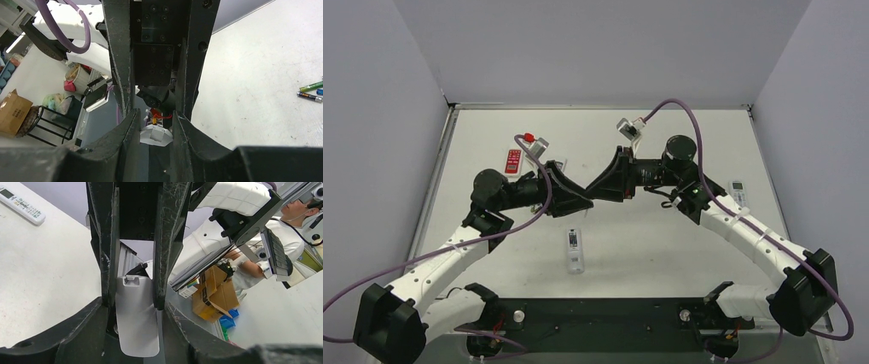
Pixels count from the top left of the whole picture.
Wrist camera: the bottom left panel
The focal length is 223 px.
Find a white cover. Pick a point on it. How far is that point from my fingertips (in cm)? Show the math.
Where the fingertips would meet: at (133, 303), depth: about 14.9 cm
White cover: at (139, 331), depth: about 14.5 cm
Ahead = object depth - fingertip depth = 14.5 - 14.9 = -0.4 cm
Right of the fingertips: about 0.4 cm
Down from the fingertips: about 1.8 cm
Distance = sqrt(ahead^2 + right^2 + down^2) = sqrt((-0.4)^2 + 0.4^2 + 1.8^2) = 1.9 cm
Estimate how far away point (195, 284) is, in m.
0.878
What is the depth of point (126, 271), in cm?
76.1
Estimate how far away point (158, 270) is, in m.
0.125
